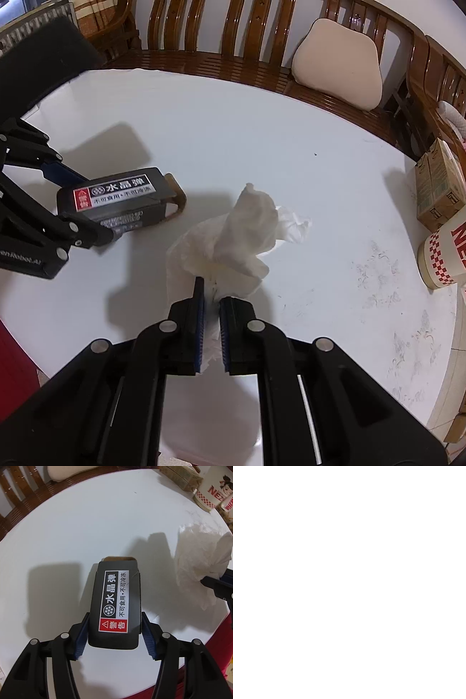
Q1. In terms of depth, which comes first from the camera: the spot at [318, 233] or the beige cushion seen at [337, 69]?
A1. The spot at [318, 233]

Q2. For this image, determine the depth of the crumpled white tissue seen at [241, 236].
A2. 10.7 cm

Q3. Guess how far the spot at [392, 208] is from the lens.
A3. 22.9 cm

